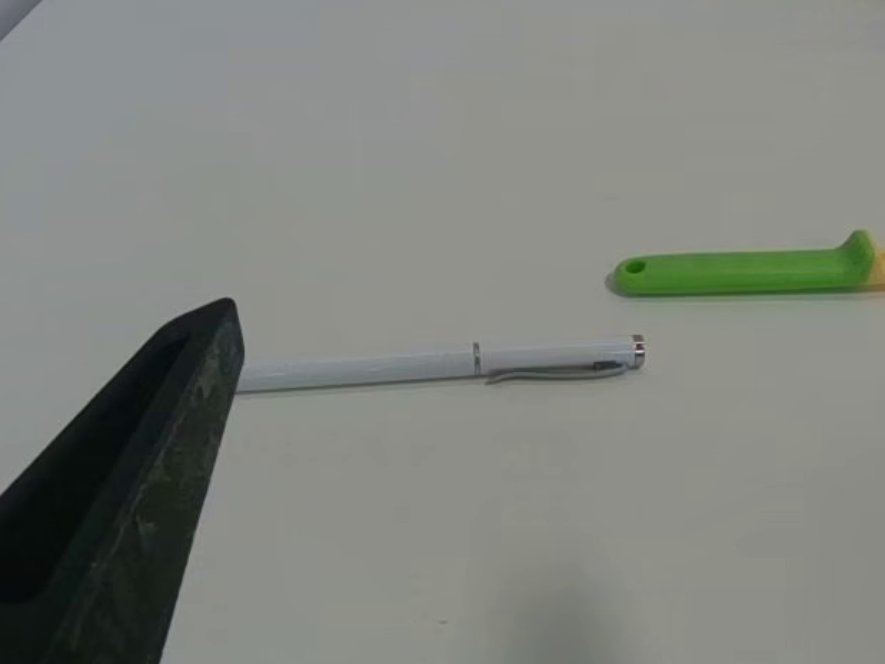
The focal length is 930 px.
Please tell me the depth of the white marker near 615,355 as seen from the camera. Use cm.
25.5 cm.

